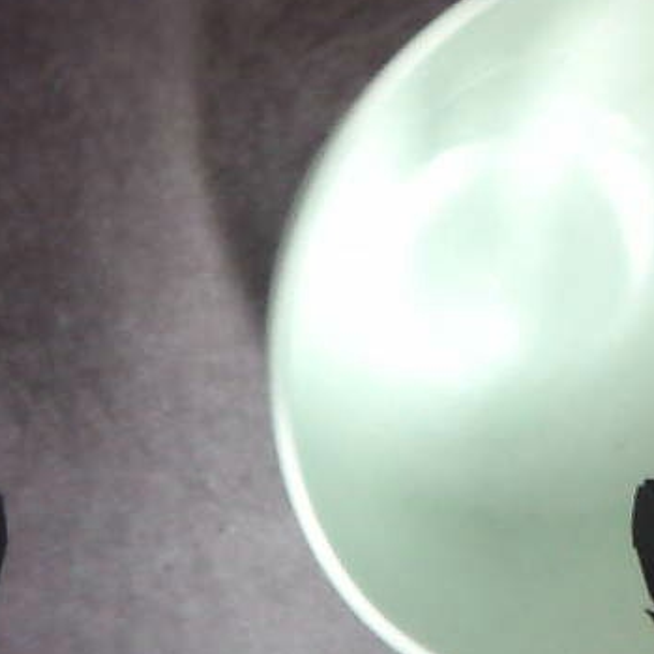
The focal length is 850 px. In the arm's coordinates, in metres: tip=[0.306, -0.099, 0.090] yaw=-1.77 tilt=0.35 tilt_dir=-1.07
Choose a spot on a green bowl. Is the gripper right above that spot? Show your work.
Green bowl: pixel (594, 255)
Where the gripper would land: (305, 476)
Gap right in the image ≈ 0.084 m
Gap up in the image ≈ 0.029 m
Image right, in the arm's axes = (cos(yaw), sin(yaw)) = (cos(-1.77), sin(-1.77)) = (-0.198, -0.980)
Image up, in the arm's axes = (-sin(yaw), cos(yaw)) = (0.980, -0.198)
Move = gap right × image right + gap up × image up = 0.084 × (-0.198, -0.980) + 0.029 × (0.980, -0.198) = (0.012, -0.088) m
Target = tip + move = (0.306, -0.099) + (0.012, -0.088) = (0.318, -0.187) m
Distance to move = √(0.012² + (-0.088)²) = 0.089 m
Lined up (within 0.02 m)? 0.089 ≥ 0.02, so no
